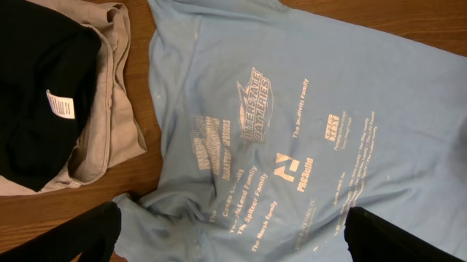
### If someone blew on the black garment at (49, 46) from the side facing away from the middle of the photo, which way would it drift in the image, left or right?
right

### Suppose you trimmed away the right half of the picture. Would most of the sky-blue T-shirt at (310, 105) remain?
no

